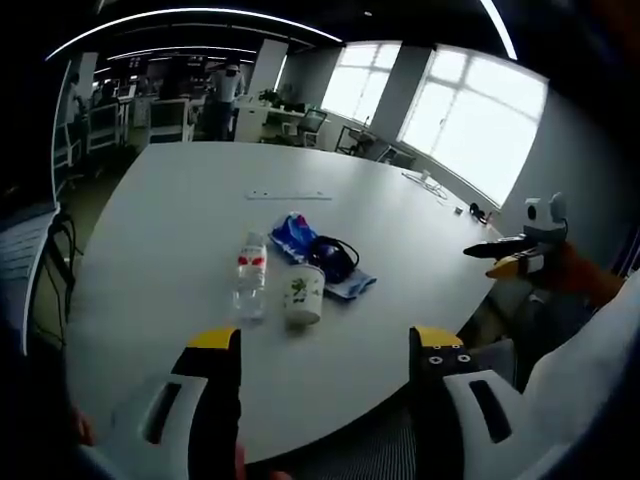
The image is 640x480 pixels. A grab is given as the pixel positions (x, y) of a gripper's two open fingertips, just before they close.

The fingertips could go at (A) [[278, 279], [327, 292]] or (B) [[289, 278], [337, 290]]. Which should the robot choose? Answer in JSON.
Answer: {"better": "A", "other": "finger_hits_object"}

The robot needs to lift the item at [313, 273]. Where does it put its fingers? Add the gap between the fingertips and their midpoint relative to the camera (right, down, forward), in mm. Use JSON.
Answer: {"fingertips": [[276, 292], [326, 299]], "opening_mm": 81, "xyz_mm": [-38, 91, 326]}

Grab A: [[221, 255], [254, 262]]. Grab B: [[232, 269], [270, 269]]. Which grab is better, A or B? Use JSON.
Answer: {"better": "B", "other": "finger_hits_object"}

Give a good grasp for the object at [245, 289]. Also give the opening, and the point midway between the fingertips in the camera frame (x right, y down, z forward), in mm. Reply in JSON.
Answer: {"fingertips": [[231, 276], [270, 280]], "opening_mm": 65, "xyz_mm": [-122, 64, 326]}

